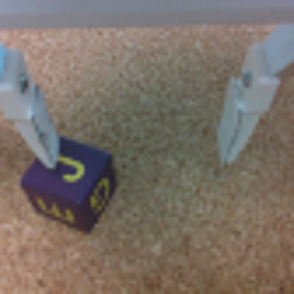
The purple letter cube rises 35 millimetres from the tabletop.
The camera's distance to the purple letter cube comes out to 183 millimetres.
